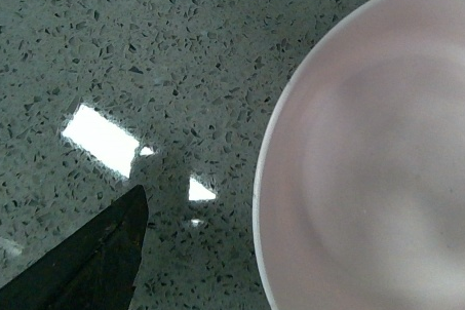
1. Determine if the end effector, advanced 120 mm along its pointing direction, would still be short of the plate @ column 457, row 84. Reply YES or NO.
NO
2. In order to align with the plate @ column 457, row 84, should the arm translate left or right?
Right
